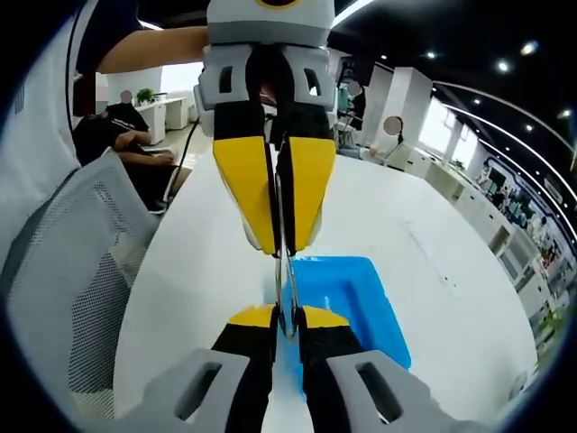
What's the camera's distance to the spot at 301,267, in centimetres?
23.7 centimetres
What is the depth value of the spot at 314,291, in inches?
10.0 inches
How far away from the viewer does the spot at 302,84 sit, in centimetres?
8.2 centimetres
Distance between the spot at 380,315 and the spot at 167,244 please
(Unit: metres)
0.329 metres
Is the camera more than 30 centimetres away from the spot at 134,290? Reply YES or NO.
NO
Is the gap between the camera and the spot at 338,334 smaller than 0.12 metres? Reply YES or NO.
YES
